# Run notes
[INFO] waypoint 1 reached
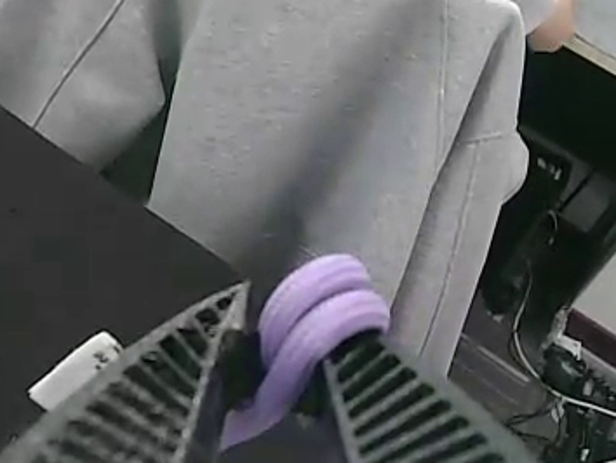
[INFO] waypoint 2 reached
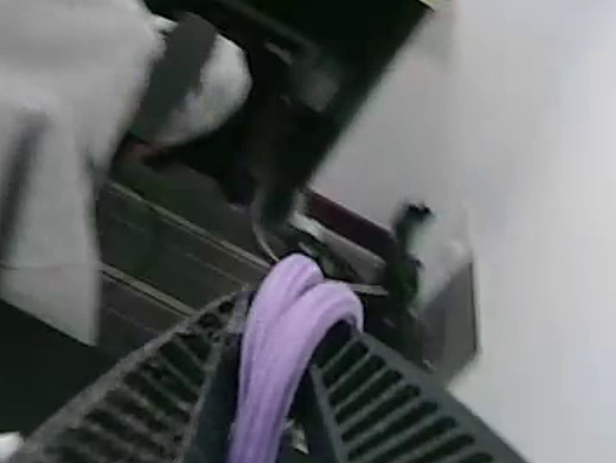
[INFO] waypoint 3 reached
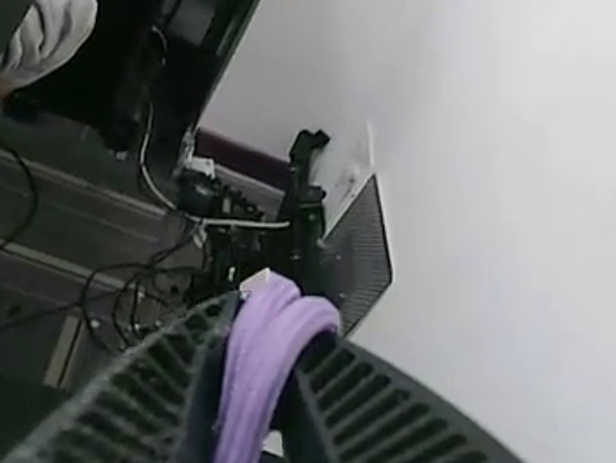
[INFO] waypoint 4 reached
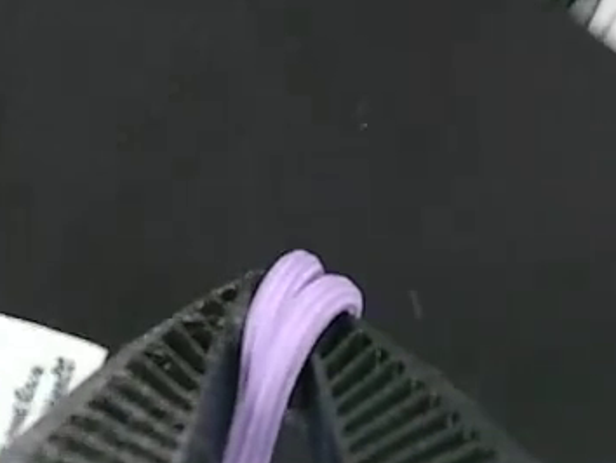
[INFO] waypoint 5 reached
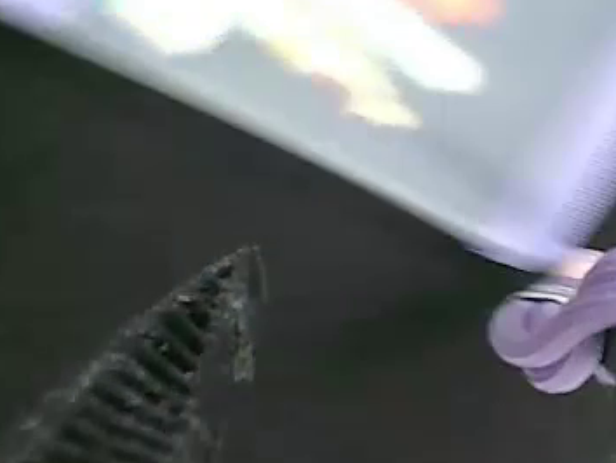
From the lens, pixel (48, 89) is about 21.8 centimetres away.
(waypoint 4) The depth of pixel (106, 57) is 29.8 centimetres.
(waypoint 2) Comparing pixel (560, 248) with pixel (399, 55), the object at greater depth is pixel (399, 55).
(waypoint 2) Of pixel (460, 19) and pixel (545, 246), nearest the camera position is pixel (545, 246).
